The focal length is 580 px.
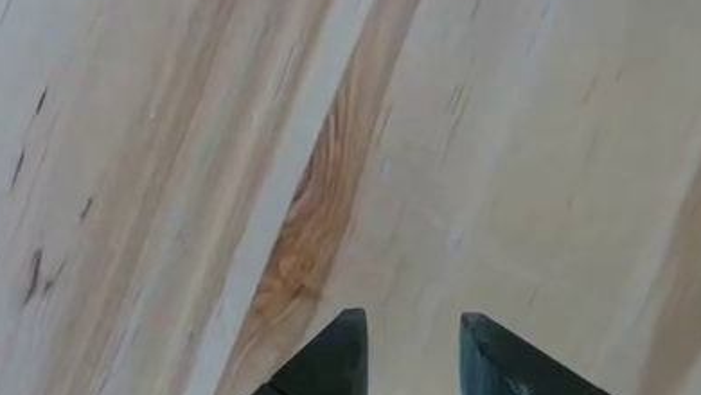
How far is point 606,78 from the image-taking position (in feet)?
0.490

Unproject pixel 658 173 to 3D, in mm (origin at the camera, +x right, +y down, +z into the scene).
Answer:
(80, -6, 150)

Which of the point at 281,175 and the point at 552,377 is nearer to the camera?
the point at 552,377

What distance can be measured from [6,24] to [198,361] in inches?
3.64

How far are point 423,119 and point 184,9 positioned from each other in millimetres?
63

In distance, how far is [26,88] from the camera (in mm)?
142

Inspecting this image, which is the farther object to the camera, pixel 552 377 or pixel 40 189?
pixel 40 189

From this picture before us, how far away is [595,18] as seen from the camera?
0.150m

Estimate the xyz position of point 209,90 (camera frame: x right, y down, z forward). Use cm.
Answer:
(-3.4, -2.6, 14.4)

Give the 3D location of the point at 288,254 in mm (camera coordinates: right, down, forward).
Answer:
(-15, 14, 144)

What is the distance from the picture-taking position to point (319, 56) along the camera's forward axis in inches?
5.74

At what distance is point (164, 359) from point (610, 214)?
0.390ft

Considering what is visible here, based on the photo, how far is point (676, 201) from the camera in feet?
0.491

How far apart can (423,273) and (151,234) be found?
67mm

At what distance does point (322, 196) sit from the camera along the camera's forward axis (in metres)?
0.145

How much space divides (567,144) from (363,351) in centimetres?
8.7

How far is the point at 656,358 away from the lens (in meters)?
0.148

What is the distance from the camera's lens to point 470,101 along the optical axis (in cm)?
14.8

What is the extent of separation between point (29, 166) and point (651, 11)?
0.160 metres

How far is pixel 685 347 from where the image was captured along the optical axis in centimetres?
14.9
